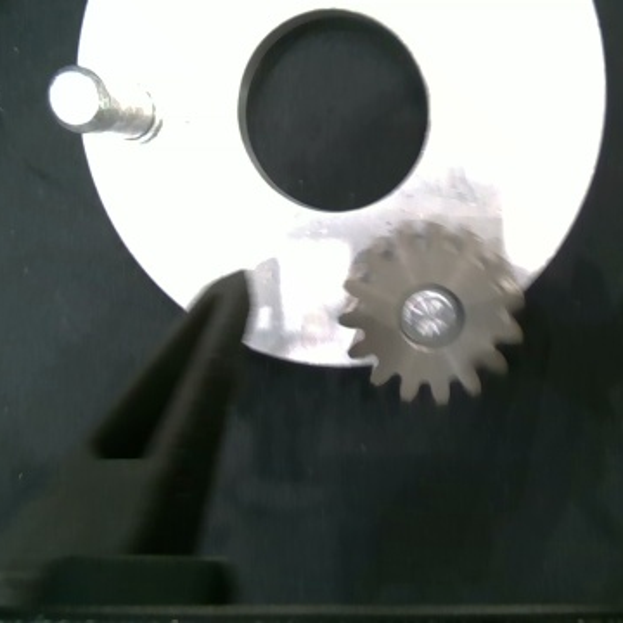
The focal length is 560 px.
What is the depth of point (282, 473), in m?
0.181
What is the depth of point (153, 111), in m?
0.149
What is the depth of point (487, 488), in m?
0.177
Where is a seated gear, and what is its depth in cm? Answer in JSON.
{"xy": [431, 312], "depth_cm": 12.1}
